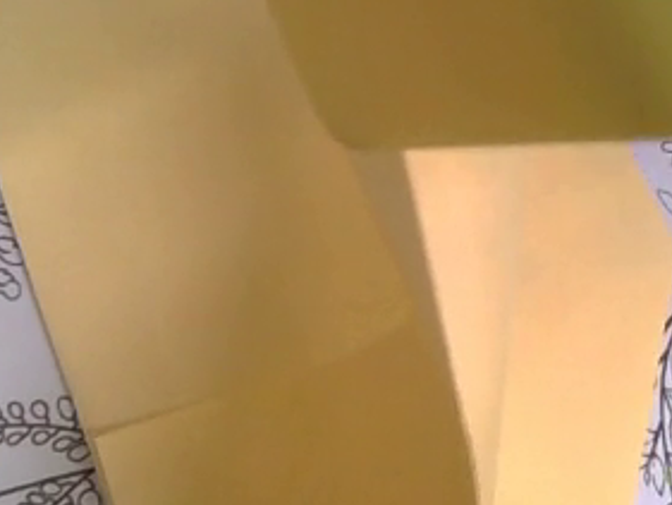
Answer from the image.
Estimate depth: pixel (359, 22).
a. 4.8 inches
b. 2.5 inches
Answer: b
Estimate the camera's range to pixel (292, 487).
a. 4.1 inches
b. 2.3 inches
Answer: a
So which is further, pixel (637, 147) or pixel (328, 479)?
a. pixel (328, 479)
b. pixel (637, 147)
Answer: b
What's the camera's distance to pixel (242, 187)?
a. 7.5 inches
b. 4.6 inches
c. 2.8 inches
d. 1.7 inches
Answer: b
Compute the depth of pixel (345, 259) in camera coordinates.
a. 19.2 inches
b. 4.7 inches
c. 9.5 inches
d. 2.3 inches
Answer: b
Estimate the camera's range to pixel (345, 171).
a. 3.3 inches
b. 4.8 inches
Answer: b
